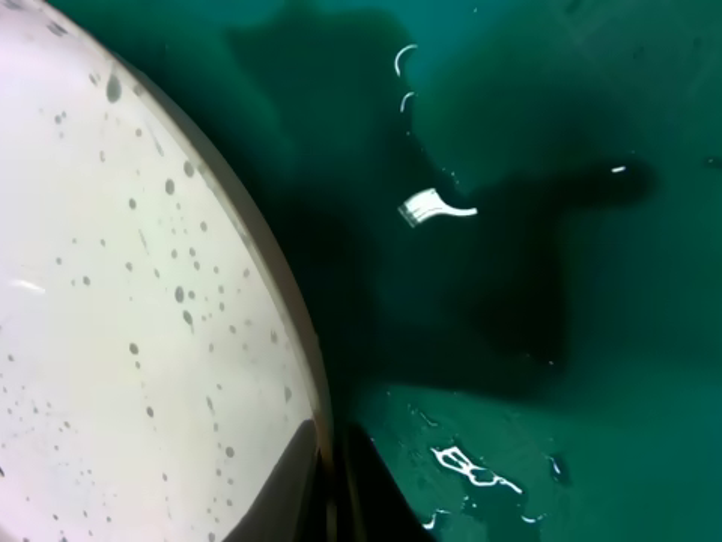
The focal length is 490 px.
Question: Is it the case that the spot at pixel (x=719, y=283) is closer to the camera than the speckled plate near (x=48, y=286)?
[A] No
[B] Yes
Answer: B

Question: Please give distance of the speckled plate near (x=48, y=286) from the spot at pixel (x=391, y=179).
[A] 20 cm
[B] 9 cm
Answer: B

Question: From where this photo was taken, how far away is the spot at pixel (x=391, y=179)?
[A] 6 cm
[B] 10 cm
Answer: B

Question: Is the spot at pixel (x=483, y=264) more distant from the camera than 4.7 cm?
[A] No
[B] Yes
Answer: B

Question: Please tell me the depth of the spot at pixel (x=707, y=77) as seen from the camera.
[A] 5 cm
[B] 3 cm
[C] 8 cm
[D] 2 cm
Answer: C

